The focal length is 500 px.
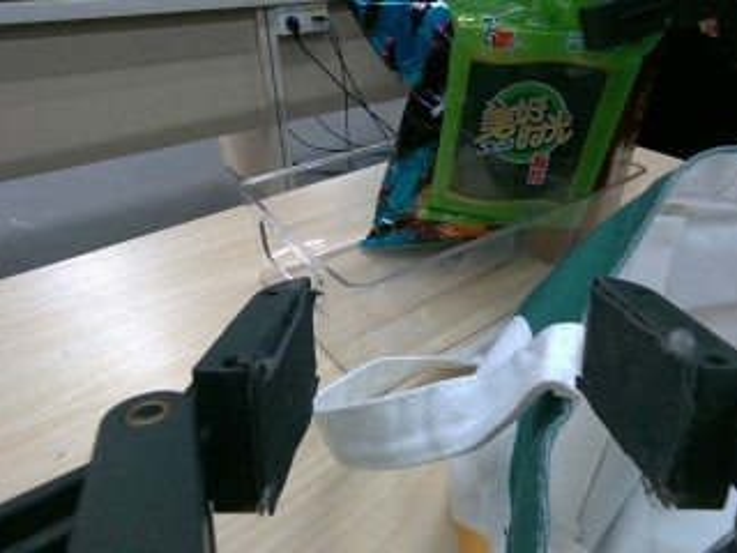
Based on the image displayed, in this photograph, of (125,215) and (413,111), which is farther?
(125,215)

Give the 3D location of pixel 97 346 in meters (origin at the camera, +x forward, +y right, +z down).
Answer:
(0.432, -0.222, 0.058)

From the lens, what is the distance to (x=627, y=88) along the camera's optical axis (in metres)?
0.313

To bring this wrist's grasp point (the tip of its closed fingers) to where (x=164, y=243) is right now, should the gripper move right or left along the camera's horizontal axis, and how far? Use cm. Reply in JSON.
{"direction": "left", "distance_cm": 23.9}

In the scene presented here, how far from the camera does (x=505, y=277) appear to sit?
365 mm

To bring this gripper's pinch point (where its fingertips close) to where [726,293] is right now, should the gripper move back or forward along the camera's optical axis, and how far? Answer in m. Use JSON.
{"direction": "forward", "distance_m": 0.135}

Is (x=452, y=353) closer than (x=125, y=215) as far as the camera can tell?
Yes

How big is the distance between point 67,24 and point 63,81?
0.074 meters

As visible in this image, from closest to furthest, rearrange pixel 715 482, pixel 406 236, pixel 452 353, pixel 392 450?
pixel 715 482 < pixel 392 450 < pixel 452 353 < pixel 406 236

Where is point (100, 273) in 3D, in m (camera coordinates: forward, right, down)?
(0.542, -0.276, -0.004)

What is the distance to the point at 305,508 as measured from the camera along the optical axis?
0.261 metres

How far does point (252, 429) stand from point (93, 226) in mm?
1487

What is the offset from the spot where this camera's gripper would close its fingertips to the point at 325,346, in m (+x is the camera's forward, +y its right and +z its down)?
(0.242, -0.048, 0.042)

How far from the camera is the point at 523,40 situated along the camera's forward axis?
0.986 feet

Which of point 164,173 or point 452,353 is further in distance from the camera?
point 164,173

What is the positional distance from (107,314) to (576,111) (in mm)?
428

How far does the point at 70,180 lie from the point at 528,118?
51.26 inches

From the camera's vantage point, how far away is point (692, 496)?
6.8cm

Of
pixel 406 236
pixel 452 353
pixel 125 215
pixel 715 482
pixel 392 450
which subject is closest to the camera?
pixel 715 482

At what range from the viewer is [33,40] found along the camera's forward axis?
68.4 centimetres

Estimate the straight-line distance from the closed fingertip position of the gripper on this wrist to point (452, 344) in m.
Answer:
0.219

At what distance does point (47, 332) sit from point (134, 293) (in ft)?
0.256

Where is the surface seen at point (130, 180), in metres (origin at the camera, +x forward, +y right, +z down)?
(1.395, -0.634, -0.256)

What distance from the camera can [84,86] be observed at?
0.733 meters

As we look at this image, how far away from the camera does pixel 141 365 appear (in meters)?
0.398

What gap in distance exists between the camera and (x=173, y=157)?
1446 millimetres

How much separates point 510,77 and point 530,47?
2.1 centimetres
